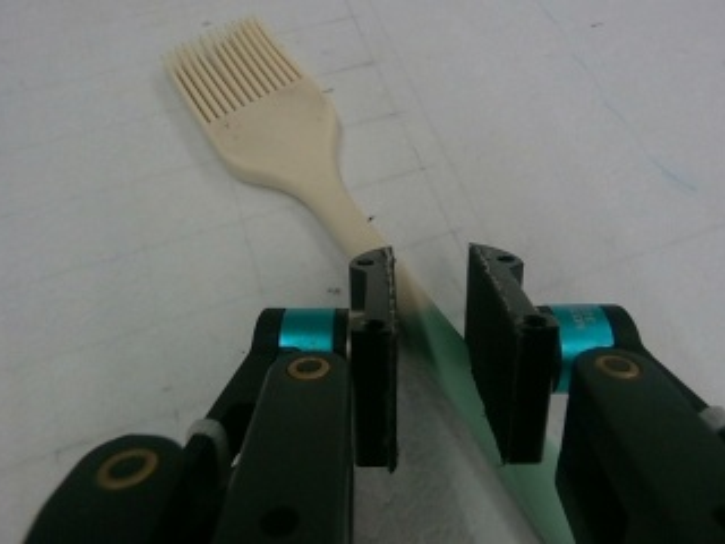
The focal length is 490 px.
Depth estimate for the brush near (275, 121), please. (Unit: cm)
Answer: 12.9cm
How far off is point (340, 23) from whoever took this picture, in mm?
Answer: 146mm
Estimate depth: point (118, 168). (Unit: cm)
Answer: 12.5cm
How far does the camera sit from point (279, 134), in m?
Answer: 0.127m
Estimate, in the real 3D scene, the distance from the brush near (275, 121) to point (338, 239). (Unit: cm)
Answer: 3.8cm
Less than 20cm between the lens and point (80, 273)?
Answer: yes
